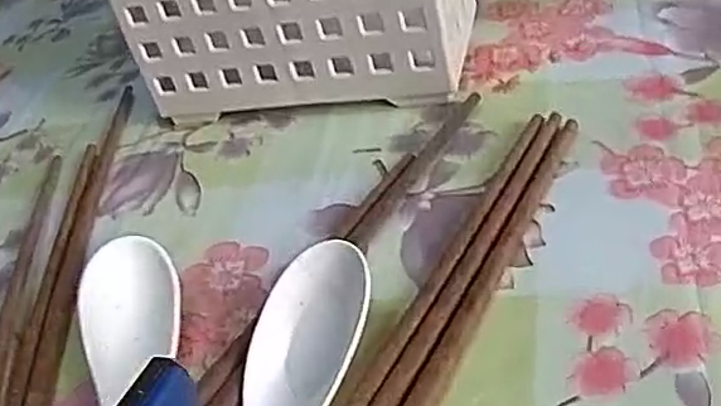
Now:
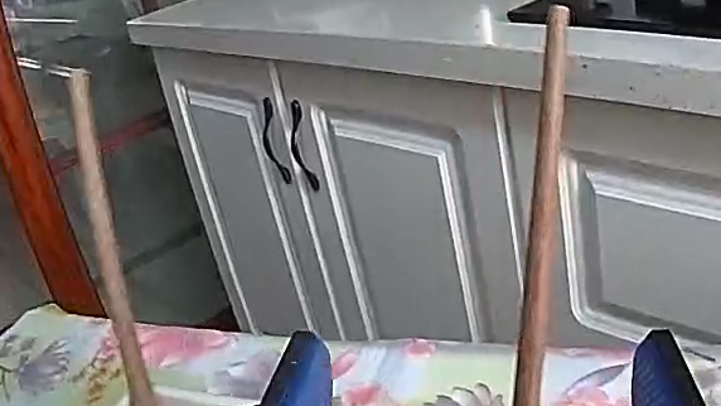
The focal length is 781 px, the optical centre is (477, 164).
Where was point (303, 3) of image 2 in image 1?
out of view
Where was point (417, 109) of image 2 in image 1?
out of view
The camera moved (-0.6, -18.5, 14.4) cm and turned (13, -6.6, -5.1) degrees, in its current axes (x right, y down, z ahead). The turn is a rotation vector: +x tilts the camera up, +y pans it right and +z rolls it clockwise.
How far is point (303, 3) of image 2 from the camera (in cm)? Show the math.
Same point in image 1: out of view, so can't triangulate
Depth ≈ 108.9 cm
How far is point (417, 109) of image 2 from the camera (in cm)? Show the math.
Same point in image 1: out of view, so can't triangulate
Depth ≈ 85.4 cm
